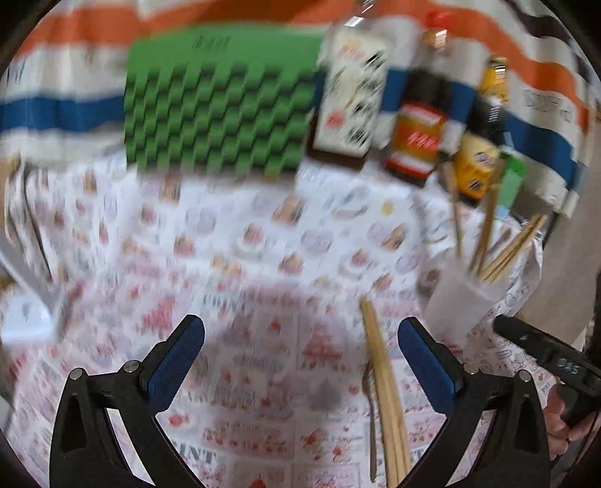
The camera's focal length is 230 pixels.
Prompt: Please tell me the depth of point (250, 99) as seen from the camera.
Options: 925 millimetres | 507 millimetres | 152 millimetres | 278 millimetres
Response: 152 millimetres

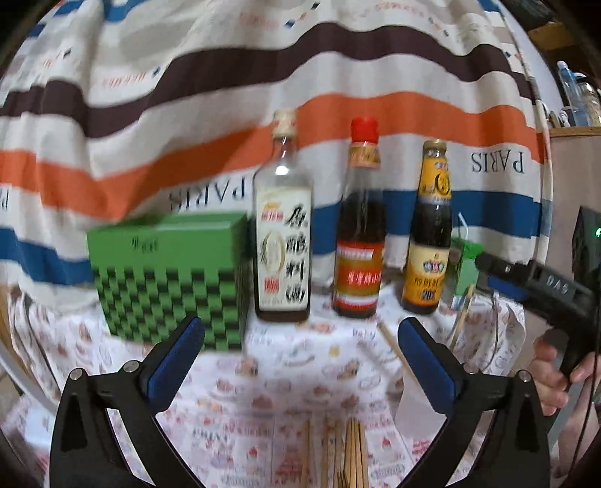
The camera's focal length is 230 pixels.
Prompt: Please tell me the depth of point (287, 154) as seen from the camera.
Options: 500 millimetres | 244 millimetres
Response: 244 millimetres

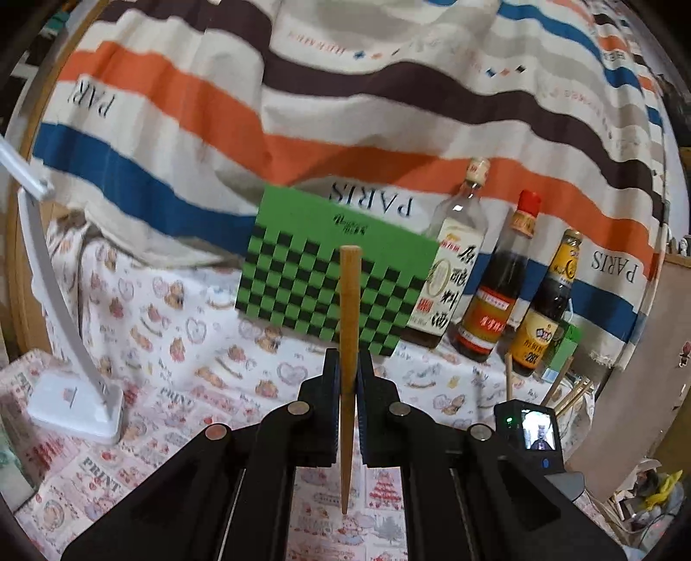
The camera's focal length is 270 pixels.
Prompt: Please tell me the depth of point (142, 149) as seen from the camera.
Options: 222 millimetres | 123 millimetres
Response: 222 millimetres

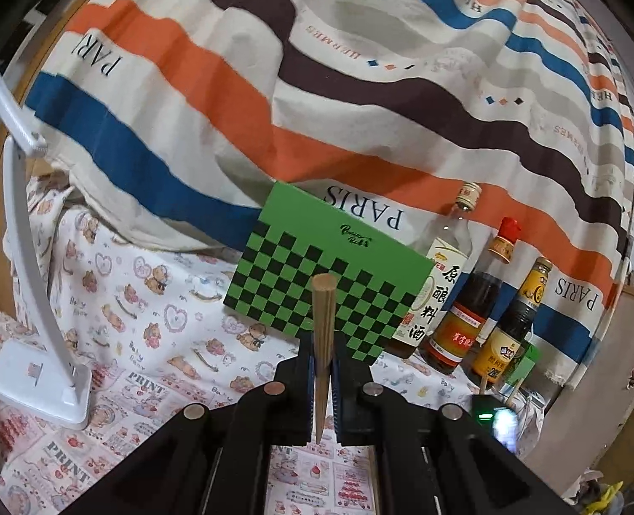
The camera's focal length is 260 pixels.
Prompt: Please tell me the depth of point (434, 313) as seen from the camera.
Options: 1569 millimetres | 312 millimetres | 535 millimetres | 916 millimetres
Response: 312 millimetres

